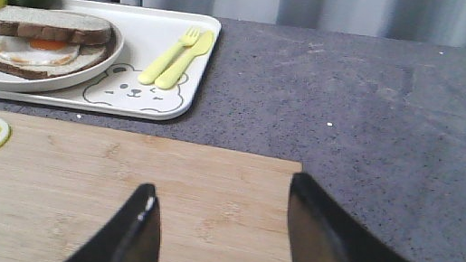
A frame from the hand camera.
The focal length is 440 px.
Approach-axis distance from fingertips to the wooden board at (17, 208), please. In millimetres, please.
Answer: 195
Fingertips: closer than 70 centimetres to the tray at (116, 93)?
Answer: Yes
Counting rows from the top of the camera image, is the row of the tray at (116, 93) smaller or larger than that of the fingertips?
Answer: Smaller
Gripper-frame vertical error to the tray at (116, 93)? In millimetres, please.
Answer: down 112
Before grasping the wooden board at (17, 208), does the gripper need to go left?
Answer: Yes
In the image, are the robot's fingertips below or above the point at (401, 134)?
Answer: Below
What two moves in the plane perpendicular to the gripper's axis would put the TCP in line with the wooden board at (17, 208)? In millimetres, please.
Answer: left 161; down 137
